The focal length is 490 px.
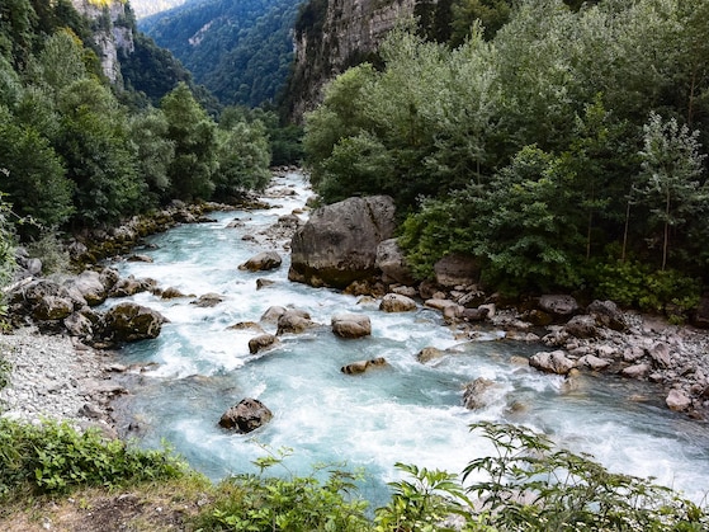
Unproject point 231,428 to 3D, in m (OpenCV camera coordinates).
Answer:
(-2.78, 3.66, 11.09)

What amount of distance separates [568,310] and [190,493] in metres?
14.3

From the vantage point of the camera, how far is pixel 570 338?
15305 mm

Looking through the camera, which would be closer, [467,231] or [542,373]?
[542,373]

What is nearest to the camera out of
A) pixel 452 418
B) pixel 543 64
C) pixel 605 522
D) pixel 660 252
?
pixel 605 522

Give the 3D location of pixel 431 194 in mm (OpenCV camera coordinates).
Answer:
(3707, -3411, 23812)

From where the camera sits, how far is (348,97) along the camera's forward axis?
32780mm

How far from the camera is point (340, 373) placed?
13.9m

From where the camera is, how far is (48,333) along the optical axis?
52.8 feet

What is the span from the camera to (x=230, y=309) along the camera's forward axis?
19236mm

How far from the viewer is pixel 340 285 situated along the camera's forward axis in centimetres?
2215

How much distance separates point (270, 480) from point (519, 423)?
7076mm

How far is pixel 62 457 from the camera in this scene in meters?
6.36

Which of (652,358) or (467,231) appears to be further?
(467,231)

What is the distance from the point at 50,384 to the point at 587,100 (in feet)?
66.8

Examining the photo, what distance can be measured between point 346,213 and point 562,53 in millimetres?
11826

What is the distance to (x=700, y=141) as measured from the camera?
55.8 feet

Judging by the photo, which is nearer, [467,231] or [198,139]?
[467,231]

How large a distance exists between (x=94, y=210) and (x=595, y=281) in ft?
85.0

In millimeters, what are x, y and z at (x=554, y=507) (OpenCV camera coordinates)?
(1540, 1854, 3830)

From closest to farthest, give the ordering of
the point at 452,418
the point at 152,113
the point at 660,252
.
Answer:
1. the point at 452,418
2. the point at 660,252
3. the point at 152,113

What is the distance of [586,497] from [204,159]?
42398mm

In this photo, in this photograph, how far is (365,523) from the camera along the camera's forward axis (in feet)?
16.7
